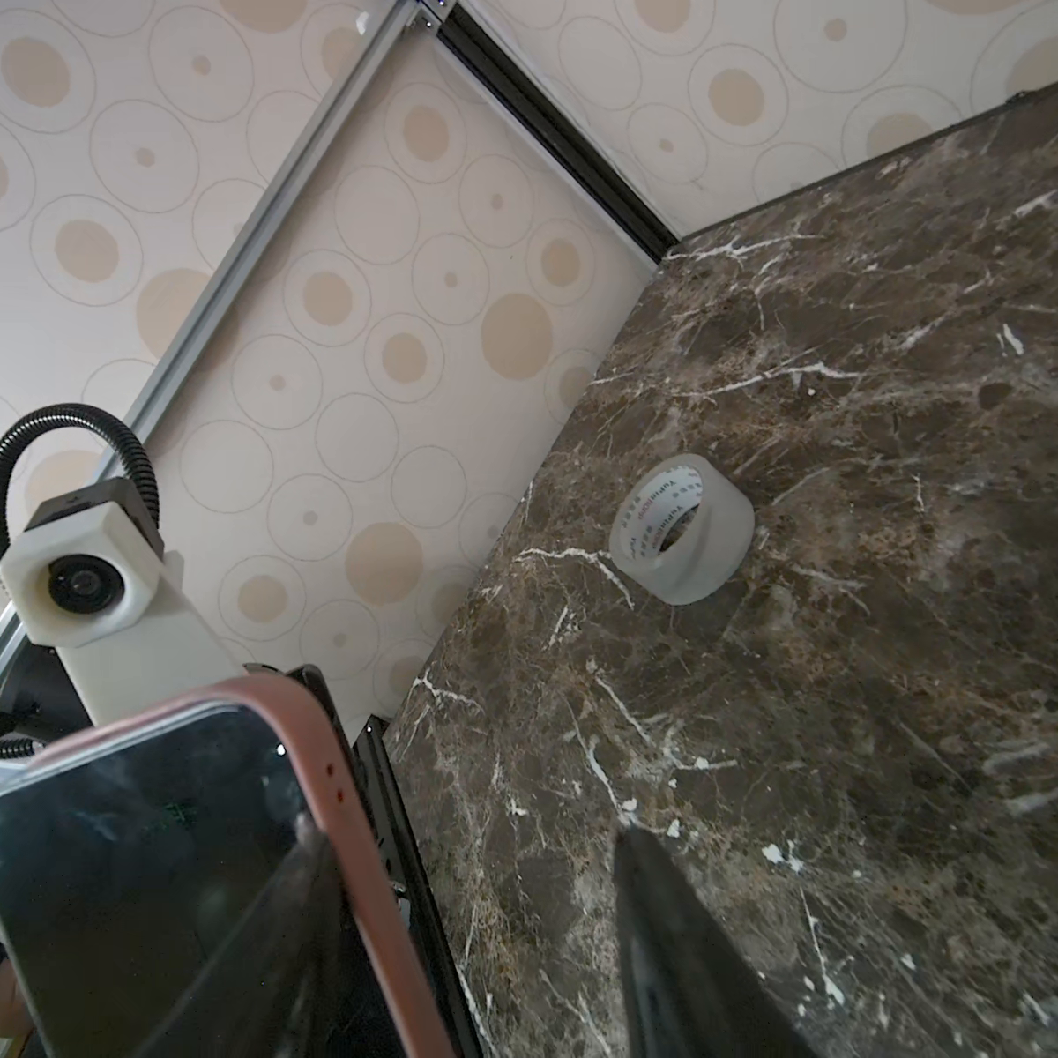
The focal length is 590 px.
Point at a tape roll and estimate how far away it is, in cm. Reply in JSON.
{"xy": [688, 534], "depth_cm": 40.2}
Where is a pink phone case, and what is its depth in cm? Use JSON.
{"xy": [324, 762], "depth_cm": 10.3}
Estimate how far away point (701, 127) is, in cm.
63.7
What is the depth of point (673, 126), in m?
0.661
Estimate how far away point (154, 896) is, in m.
0.112
